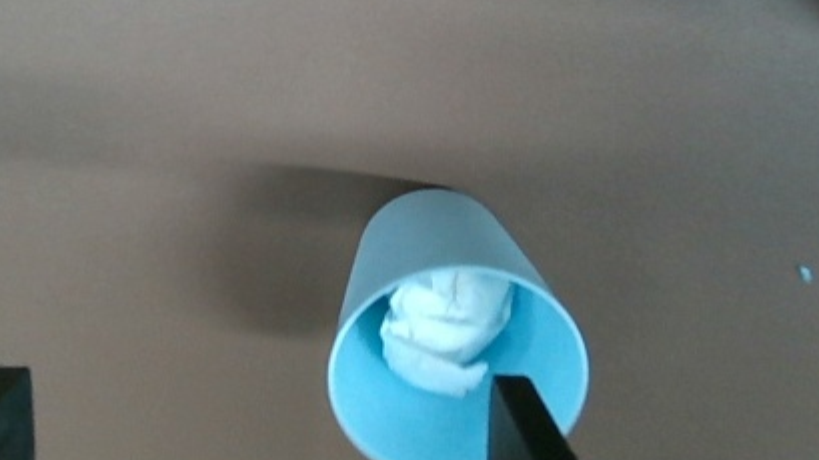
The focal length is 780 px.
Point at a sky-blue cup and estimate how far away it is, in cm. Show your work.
Position in the image: (421, 435)
Edge pixels: (338, 421), (537, 273)
Size in pixels = √((537 − 338)² + (421 − 273)²) = 248 px
Physical size ≈ 7.8 cm
Distance from the camera = focal length × physical size / size in pixels = 780 × 7.8 / 248 = 24.5 cm
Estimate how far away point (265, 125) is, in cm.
29.5
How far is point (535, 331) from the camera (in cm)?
26.6
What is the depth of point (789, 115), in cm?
28.5
